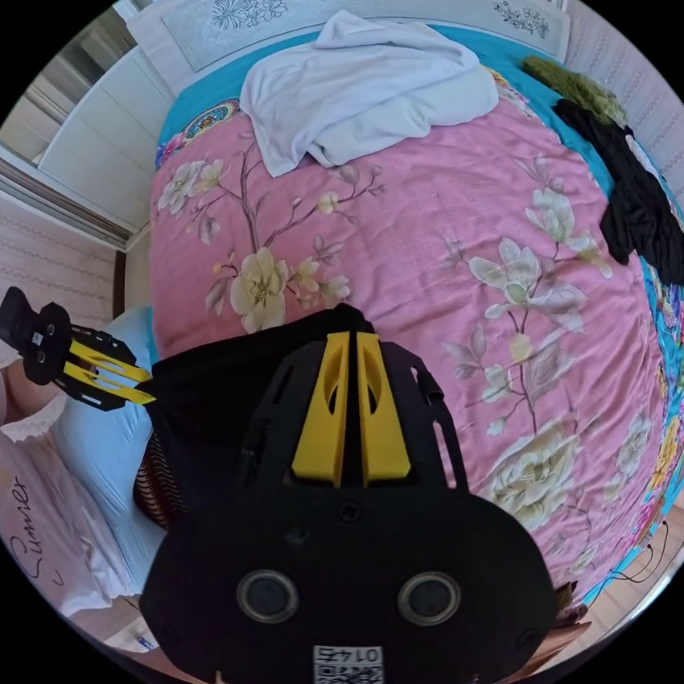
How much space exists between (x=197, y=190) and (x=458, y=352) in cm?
42.3

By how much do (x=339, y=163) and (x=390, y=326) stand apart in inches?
8.16

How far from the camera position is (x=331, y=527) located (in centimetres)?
4.2

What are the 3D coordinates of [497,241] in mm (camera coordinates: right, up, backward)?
(176, 113, -203)

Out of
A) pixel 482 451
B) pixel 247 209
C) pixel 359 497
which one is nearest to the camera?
pixel 359 497

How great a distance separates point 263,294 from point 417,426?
0.209 metres

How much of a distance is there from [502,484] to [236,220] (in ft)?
1.491

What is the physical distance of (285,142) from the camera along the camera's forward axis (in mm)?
204

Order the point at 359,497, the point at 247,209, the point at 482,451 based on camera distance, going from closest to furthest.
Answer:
the point at 359,497, the point at 482,451, the point at 247,209

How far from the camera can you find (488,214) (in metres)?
0.203

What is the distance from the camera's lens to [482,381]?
205mm

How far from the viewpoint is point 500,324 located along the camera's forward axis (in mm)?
204

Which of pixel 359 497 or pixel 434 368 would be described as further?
pixel 434 368

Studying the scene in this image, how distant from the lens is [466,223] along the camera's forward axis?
20.7cm

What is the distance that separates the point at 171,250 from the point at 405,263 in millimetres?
330

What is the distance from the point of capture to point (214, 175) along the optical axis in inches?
9.96

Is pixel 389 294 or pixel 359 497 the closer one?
pixel 359 497

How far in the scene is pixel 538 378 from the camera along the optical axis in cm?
19.3

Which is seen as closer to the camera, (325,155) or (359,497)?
(359,497)

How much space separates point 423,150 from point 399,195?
8.8 centimetres

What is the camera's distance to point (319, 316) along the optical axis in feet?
0.693

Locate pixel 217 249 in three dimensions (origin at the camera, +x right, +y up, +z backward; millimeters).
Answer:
(-158, 114, -246)

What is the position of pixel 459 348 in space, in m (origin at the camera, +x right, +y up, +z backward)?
(0.119, -0.007, -0.210)
